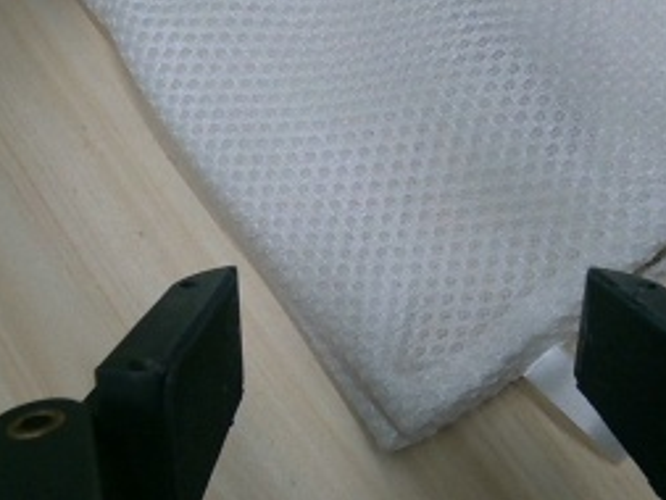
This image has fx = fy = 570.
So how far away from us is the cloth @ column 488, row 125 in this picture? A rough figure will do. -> The depth is 144 mm.
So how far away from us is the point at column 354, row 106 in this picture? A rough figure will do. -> The depth is 151 mm.
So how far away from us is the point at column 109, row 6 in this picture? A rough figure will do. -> The depth is 168 mm.
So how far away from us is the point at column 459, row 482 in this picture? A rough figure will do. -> The depth is 132 mm.
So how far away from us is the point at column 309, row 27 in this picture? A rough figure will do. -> The depth is 156 mm.
